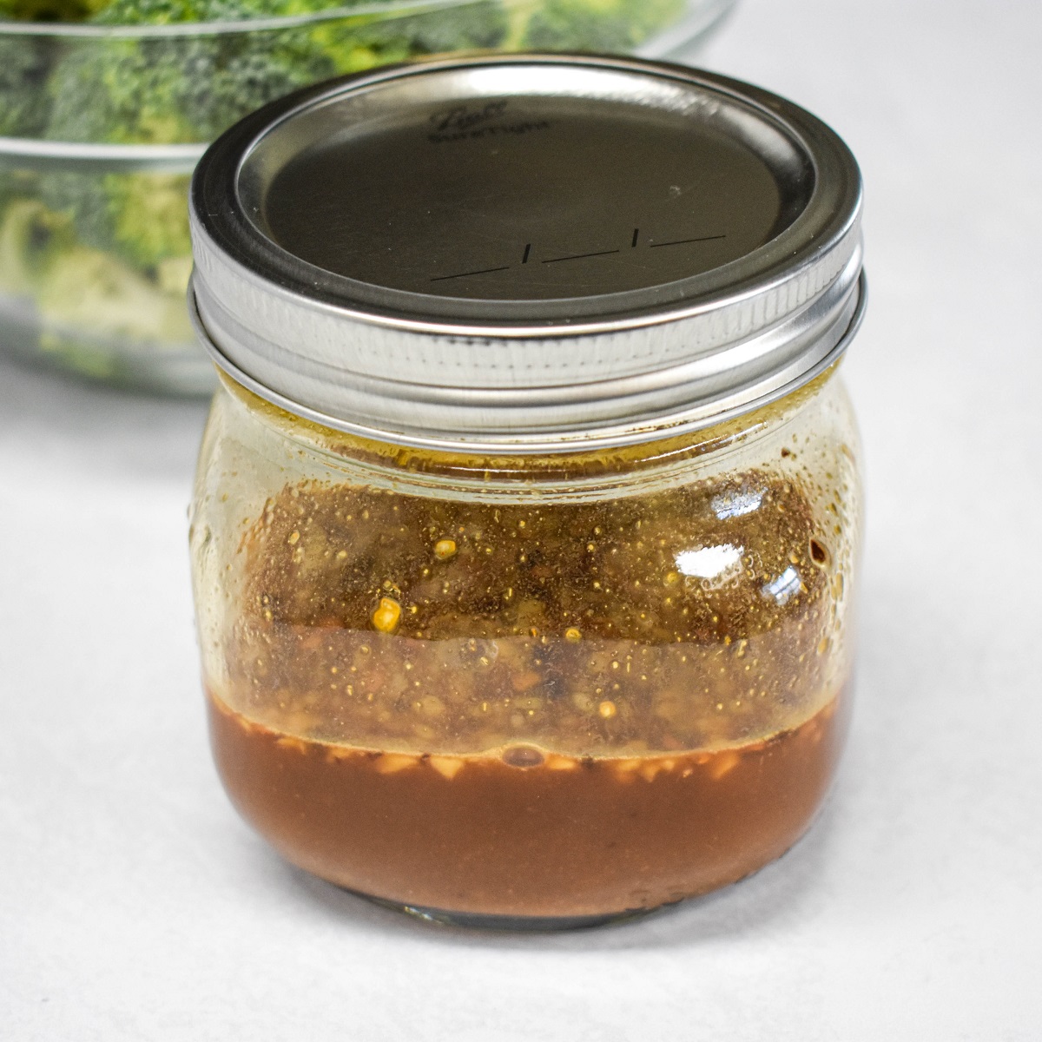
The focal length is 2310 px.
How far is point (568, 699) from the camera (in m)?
0.309
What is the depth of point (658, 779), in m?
0.315
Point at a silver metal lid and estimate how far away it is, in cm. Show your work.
Location: (528, 253)
Opposite edges: (194, 259), (856, 248)
Apparent span = √((856 − 194)² + (259 − 248)²) = 662 px
Real span ≈ 9.1 cm
Depth = focal length × real span ÷ apparent span = 2310 × 9.1 ÷ 662 = 31.8 cm
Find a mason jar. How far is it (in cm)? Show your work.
Location: (527, 480)
Opposite edges: (527, 56), (527, 924)
Apparent span = 924 − 56 = 868 px
Real span ≈ 11.9 cm
Depth = focal length × real span ÷ apparent span = 2310 × 11.9 ÷ 868 = 31.7 cm
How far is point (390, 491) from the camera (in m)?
0.312
